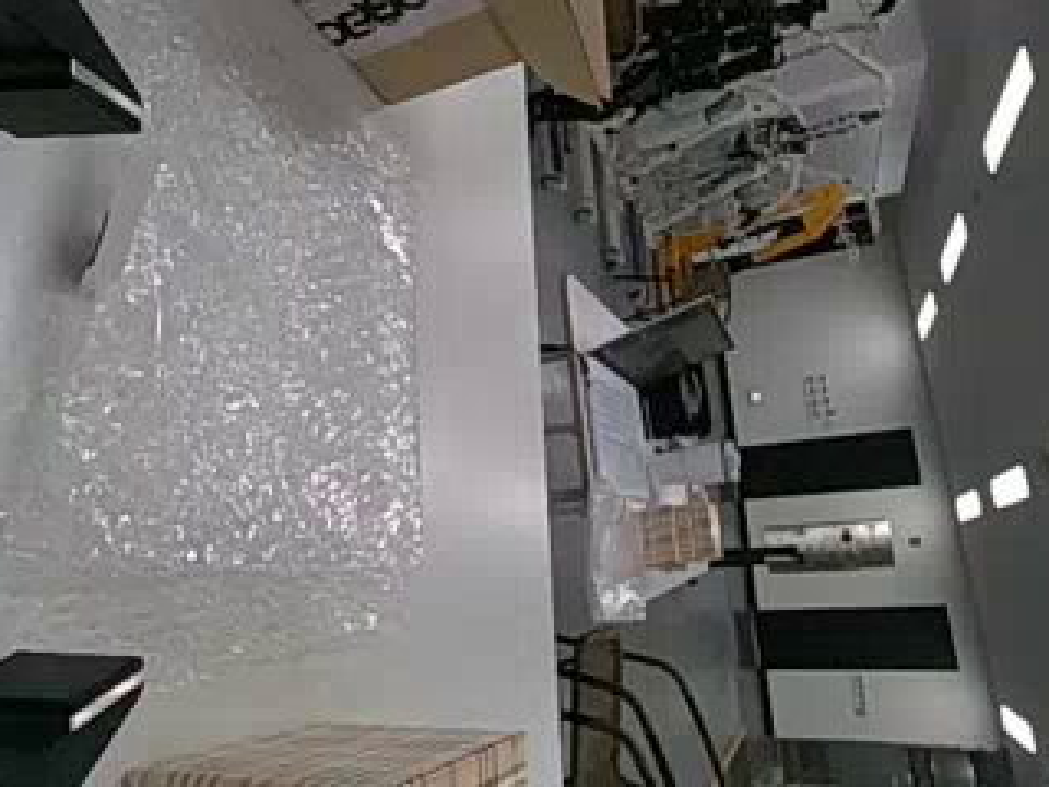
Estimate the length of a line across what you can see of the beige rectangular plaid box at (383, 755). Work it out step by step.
True size ≈ 12.7 cm
Endpoints: (188, 755), (526, 755)
Apparent size = 526 - 188 = 338 px
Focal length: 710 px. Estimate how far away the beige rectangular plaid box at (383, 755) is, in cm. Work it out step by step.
Depth = focal length · true size / apparent size = 710 · 12.7 / 338 = 26.7 cm
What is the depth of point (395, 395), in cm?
40.1
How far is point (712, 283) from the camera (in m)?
4.755
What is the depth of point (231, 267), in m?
0.303
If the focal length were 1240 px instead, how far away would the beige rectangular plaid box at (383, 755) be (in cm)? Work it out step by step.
Depth = focal length · true size / apparent size = 1240 · 12.7 / 338 = 46.6 cm
